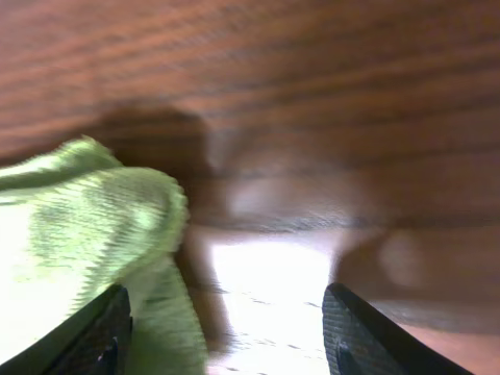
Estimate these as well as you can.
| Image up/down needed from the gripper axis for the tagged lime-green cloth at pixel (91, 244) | Up |
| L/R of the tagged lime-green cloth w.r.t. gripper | Left |
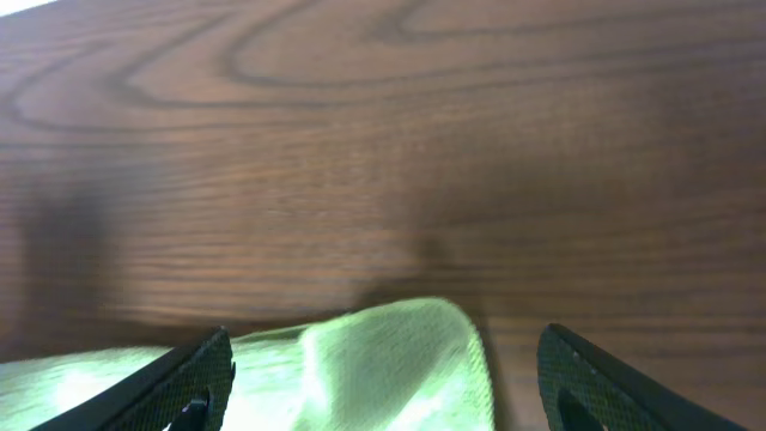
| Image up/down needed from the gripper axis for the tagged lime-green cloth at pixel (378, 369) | Down |
